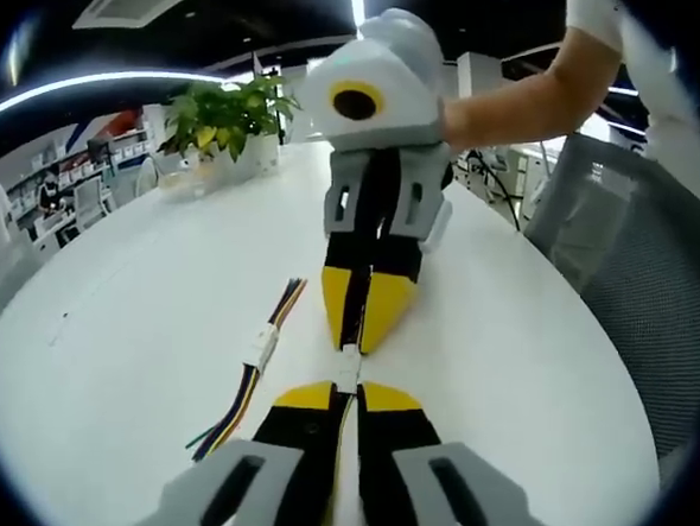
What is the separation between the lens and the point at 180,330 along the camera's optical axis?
16.1 cm

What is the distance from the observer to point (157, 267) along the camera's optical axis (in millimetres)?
246

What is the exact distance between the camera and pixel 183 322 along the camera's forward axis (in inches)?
6.64

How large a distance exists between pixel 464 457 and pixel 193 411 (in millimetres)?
139

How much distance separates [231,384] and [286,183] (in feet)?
1.574

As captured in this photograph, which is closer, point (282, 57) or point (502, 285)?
point (502, 285)

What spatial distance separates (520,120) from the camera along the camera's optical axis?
206 mm

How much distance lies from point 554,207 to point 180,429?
1.374ft

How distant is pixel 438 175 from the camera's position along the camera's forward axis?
0.445 feet

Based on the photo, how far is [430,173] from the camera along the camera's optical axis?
13.8 cm

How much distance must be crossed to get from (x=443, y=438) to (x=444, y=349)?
0.060 m

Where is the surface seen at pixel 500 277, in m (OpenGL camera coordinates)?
(0.140, -0.013, -0.204)

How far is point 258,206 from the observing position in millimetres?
403

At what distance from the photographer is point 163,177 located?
53.7 cm

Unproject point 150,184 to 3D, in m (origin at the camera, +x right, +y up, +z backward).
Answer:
(-1.373, 0.545, -1.254)

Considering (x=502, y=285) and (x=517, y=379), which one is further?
(x=502, y=285)

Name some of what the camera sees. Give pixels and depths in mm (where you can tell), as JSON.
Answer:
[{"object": "white table", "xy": [151, 328], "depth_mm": 160}, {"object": "white connector", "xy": [262, 348], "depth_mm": 140}, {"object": "grey mesh chair", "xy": [637, 280]}, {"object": "potted plant", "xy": [228, 119], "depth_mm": 484}]

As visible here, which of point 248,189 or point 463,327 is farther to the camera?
point 248,189
